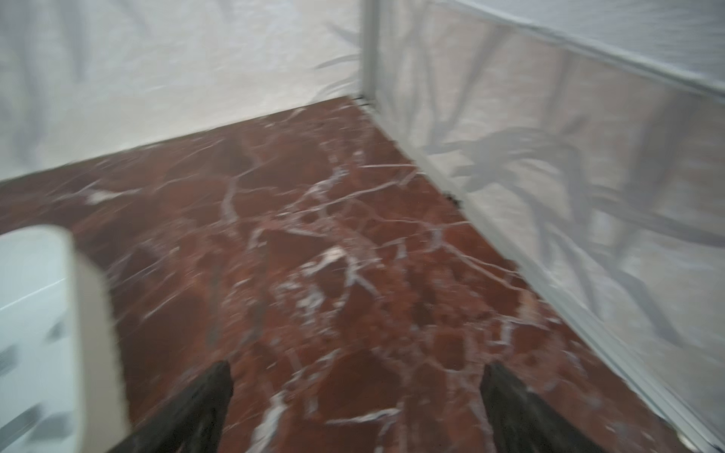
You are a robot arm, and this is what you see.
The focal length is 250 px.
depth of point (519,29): 10.9 in
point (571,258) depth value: 11.8 in
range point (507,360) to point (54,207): 22.6 in
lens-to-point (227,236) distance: 12.3 in
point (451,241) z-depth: 11.9 in
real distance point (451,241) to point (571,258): 5.6 in
